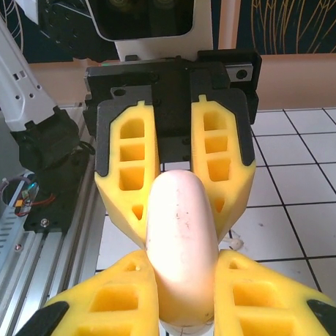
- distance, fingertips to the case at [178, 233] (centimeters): 1.8
